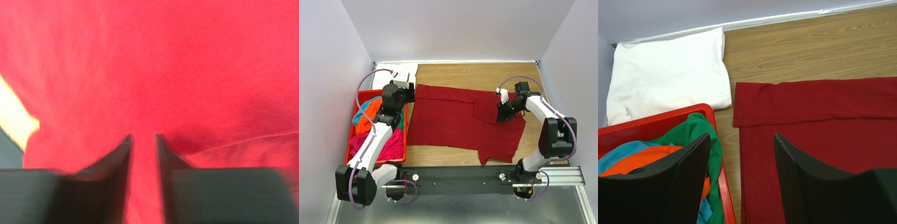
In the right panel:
Prompt: The white t-shirt at column 668, row 79 vs the red bin at column 659, row 119, which is nearer the lens?
Response: Going with the red bin.

Prompt: Which sits in front relative to the camera, the point at column 670, row 136 or the point at column 820, row 166?
Response: Should be the point at column 820, row 166.

Prompt: Tell me whether the point at column 859, row 147 is closer to the camera than the point at column 677, row 40. Reply YES or NO.
Response: YES

Prompt: Guess how far the point at column 734, row 85 is from the lens.
Response: About 42.9 cm.

Prompt: Give the depth of the point at column 788, row 36 relative to the camera.
Response: It's 48.7 cm away.

